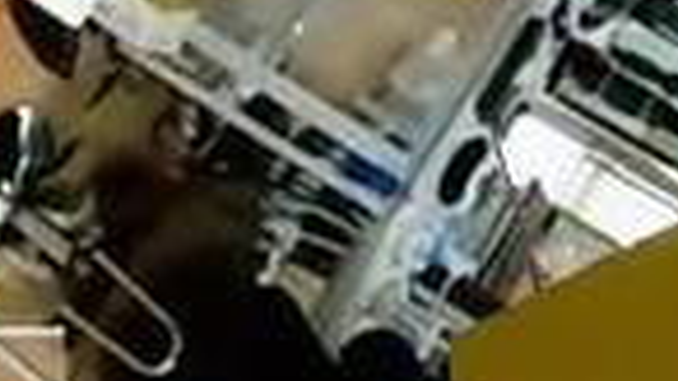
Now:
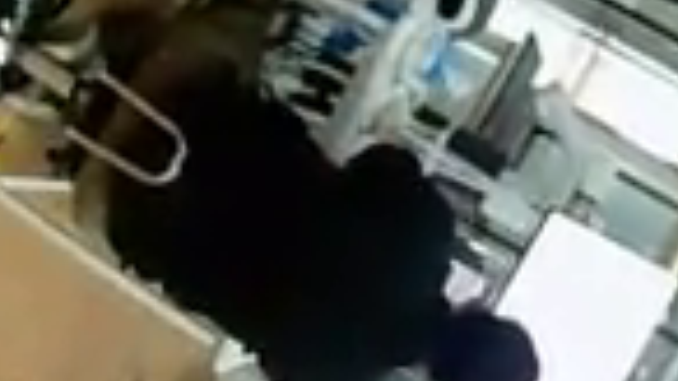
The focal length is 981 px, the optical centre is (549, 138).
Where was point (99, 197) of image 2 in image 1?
[93, 377]
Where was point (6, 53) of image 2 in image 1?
[4, 212]
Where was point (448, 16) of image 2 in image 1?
[448, 202]
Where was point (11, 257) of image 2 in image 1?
out of view
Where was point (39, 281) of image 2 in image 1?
out of view
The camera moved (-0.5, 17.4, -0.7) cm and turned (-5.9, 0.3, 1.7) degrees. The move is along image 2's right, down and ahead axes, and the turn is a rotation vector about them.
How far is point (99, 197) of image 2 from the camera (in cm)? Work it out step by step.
Match in image 1: (93, 377)
Lens distortion: too large to triangulate
Depth ≈ 154.5 cm
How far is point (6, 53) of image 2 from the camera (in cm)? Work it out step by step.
Match in image 1: (4, 212)
Lens distortion: too large to triangulate
Depth ≈ 176.3 cm
